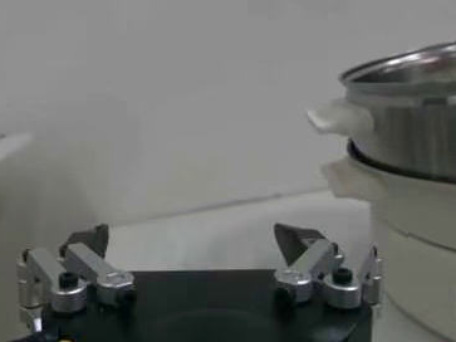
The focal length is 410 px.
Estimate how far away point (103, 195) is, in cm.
77.6
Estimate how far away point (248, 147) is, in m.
0.723
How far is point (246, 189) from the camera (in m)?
0.739
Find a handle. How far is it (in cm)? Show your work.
Pixel: (341, 118)
Edges: (308, 117), (372, 117)
Size in the image = 372 − 308 = 64 px
Actual size ≈ 5.6 cm
Distance = focal length × actual size ÷ size in the image = 410 × 5.6 ÷ 64 = 35.9 cm
